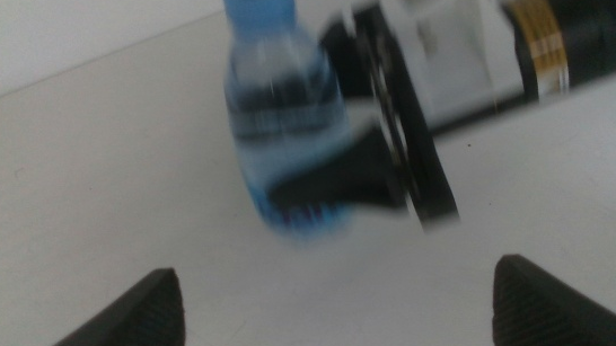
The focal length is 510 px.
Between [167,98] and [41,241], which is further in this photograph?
[167,98]

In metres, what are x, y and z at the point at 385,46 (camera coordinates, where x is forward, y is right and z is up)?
(0.253, 0.039, 0.063)

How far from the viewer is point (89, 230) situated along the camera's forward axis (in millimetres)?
432

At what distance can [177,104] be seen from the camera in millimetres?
535

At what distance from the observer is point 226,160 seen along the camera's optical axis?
1.564 ft

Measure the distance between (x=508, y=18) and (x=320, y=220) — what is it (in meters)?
0.142

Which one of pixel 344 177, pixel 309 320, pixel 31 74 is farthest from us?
pixel 31 74

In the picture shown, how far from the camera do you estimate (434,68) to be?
0.832 ft

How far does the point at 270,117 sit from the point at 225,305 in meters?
0.177

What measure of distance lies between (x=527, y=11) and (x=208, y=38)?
444mm

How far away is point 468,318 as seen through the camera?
0.361 m

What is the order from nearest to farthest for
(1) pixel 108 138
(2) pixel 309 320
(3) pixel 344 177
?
1. (3) pixel 344 177
2. (2) pixel 309 320
3. (1) pixel 108 138

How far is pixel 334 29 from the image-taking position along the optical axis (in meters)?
0.296

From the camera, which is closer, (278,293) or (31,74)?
(278,293)

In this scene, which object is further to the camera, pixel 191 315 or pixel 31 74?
pixel 31 74

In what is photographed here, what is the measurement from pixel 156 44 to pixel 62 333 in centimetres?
35.8

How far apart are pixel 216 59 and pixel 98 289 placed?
0.295m

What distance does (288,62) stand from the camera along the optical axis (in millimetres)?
262

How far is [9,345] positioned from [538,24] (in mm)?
394

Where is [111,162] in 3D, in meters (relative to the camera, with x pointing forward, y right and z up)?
(0.482, -0.182, 0.009)

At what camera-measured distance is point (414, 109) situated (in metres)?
0.239

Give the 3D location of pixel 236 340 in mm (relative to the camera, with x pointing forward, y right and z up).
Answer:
(361, -50, -117)

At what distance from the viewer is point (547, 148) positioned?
45.8 cm
